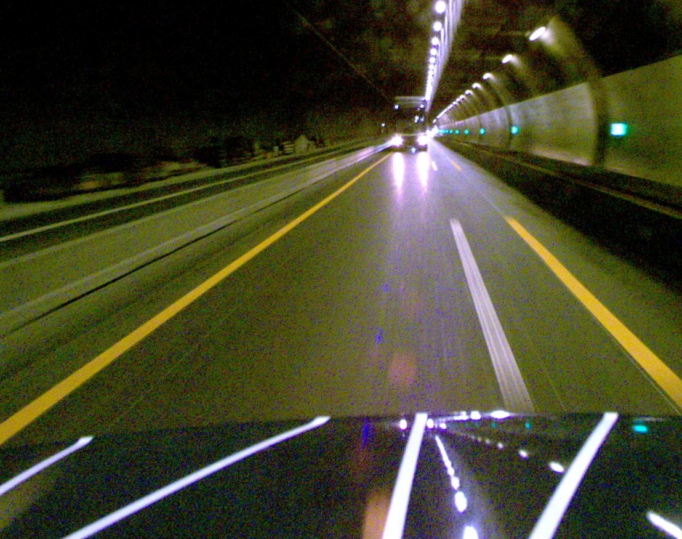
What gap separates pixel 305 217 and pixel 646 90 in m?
9.55

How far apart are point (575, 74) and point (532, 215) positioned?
441 inches

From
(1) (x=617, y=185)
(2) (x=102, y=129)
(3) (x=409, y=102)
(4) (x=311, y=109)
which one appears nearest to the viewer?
(1) (x=617, y=185)

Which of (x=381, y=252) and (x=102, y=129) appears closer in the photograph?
(x=381, y=252)

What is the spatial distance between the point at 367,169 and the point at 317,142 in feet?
89.5

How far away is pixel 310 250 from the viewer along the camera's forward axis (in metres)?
8.35

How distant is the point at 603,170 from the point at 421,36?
2189 centimetres

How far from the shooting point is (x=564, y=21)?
15.5 m

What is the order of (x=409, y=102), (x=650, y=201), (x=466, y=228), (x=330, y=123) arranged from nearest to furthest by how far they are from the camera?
(x=466, y=228)
(x=650, y=201)
(x=409, y=102)
(x=330, y=123)

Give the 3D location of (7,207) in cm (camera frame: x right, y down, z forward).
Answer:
(-786, -162, 1482)

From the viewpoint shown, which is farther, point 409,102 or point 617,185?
point 409,102

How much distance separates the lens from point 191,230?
8.62 meters

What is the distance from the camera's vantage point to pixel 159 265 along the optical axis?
764 cm

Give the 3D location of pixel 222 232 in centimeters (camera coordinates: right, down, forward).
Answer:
(-187, -65, 969)

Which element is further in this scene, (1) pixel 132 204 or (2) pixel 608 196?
(1) pixel 132 204

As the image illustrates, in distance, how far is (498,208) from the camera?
1114cm

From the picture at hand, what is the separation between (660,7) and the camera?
402 inches

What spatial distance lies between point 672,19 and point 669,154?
3.50 meters

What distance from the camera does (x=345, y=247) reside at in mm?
8387

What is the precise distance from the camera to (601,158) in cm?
1754

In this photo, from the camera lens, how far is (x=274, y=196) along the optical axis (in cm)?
1284

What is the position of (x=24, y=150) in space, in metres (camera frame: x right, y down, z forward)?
(-8.38, -3.30, 16.17)

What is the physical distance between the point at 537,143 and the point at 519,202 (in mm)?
18145
